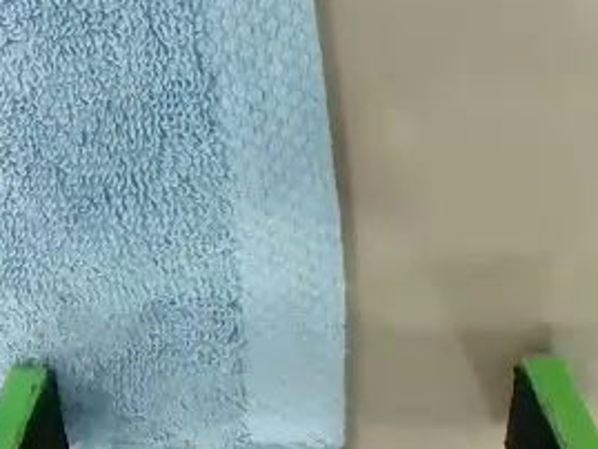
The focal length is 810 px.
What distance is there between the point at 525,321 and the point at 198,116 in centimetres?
6.9

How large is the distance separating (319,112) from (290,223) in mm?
20

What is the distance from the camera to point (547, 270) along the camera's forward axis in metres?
0.14

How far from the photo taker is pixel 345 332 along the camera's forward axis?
0.14 metres

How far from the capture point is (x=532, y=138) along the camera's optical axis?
12.8cm

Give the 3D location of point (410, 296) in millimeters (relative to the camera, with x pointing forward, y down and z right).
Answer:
(141, 13, 20)

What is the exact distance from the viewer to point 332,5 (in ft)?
0.40

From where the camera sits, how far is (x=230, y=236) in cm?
13.7

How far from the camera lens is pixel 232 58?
0.12m

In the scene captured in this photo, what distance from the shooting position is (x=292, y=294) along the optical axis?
142 millimetres

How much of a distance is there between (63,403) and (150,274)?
0.119ft

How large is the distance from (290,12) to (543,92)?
4.3cm

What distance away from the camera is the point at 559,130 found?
0.13 metres

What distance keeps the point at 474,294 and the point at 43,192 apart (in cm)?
7.7

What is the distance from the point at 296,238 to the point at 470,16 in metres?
0.05

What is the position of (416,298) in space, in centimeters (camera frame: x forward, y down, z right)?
(14.1, 1.3, 2.1)

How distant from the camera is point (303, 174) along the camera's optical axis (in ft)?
0.43

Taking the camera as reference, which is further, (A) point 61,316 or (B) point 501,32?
(A) point 61,316

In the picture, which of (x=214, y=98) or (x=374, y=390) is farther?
(x=374, y=390)

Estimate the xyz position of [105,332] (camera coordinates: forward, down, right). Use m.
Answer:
(0.146, 0.020, -0.036)
